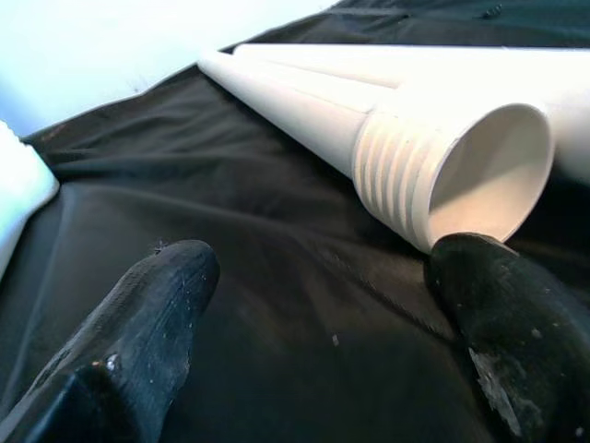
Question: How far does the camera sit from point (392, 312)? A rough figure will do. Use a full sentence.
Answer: The z-distance from the camera to point (392, 312) is 10 centimeters.

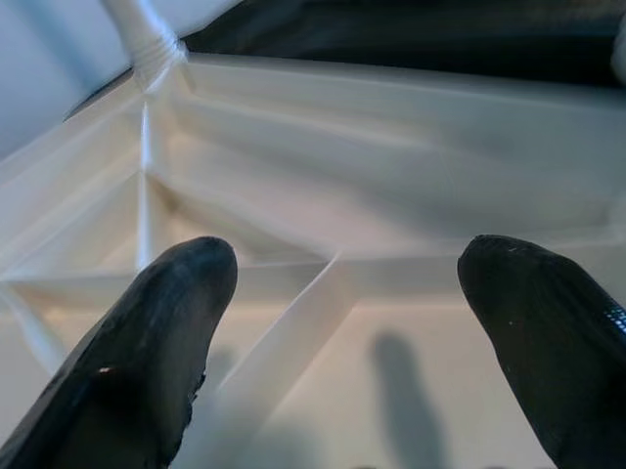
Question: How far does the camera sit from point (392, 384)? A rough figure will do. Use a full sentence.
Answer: The z-distance from the camera to point (392, 384) is 14 centimeters.

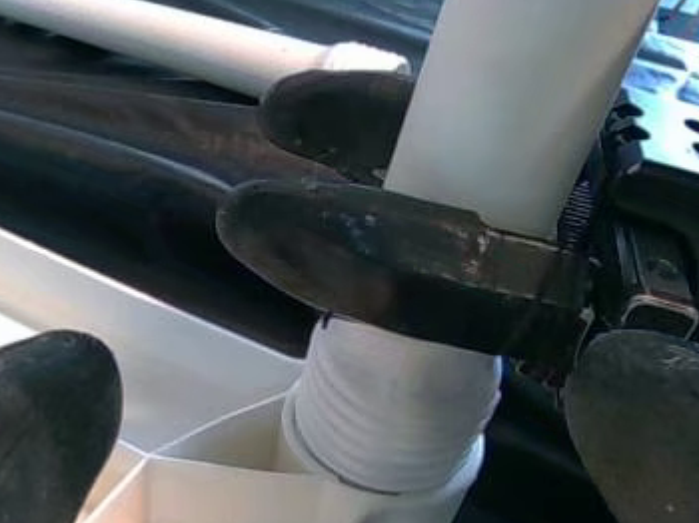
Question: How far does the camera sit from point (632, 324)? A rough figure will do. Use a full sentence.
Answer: The z-distance from the camera to point (632, 324) is 15 centimeters.

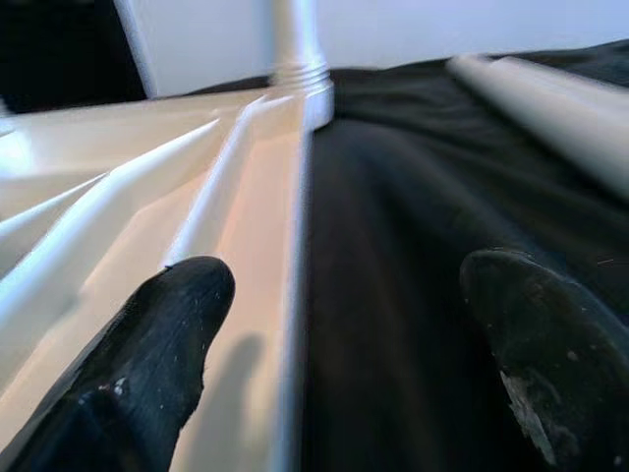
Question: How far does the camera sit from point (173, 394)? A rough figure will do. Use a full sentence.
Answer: The z-distance from the camera to point (173, 394) is 7 centimeters.

